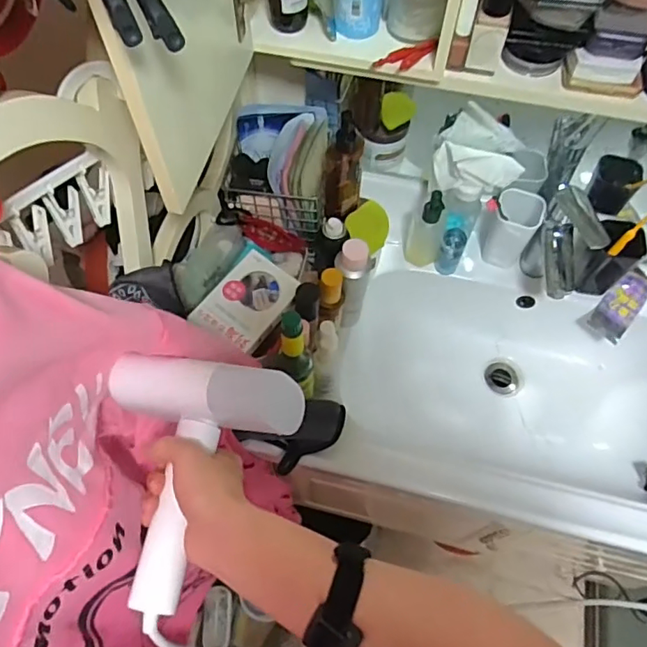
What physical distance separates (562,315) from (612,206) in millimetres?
192

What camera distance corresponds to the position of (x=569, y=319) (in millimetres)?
922

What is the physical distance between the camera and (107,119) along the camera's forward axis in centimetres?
46.0

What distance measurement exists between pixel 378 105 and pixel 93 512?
0.714 metres

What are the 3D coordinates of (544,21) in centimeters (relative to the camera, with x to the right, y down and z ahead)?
(22.2, -30.3, 54.7)

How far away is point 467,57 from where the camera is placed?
59.4 cm

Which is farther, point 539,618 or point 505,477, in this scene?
point 539,618

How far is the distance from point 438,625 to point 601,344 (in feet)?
2.273

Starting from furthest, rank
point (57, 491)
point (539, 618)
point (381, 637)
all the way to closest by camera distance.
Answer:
point (539, 618), point (57, 491), point (381, 637)

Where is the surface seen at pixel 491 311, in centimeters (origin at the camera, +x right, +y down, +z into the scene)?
(30.4, -2.1, 98.4)

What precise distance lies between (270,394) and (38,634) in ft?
0.861

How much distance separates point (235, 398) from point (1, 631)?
23.0 centimetres

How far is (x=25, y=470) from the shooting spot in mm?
370

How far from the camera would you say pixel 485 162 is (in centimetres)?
78.6

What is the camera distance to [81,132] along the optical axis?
43.9cm

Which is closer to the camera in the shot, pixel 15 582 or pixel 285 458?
pixel 15 582

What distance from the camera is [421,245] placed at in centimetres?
87.1

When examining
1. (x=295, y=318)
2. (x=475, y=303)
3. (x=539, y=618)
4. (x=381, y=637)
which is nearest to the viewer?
(x=381, y=637)

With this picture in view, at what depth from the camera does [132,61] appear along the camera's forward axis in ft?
1.208

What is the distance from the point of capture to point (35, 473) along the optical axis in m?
0.384

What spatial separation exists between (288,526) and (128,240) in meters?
0.332

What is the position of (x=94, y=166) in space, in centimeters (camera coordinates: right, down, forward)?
(-21.5, -14.8, 51.2)

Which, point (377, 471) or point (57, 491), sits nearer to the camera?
point (57, 491)
